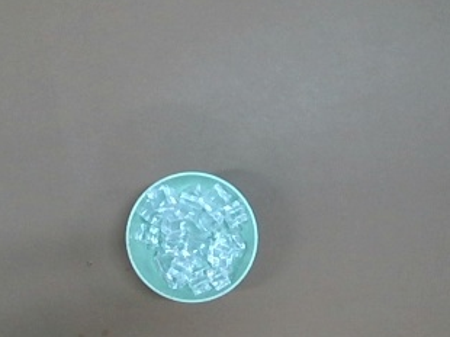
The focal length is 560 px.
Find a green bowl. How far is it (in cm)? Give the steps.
Location: (140, 256)
Edge pixels: (127, 237), (257, 237)
Size in pixels = 257 − 127 = 130 px
Real size ≈ 13.4 cm
Distance from the camera = focal length × real size / size in pixels = 560 × 13.4 / 130 = 57.7 cm
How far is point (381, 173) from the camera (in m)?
0.621
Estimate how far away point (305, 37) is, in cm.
60.9
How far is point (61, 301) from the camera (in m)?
0.629
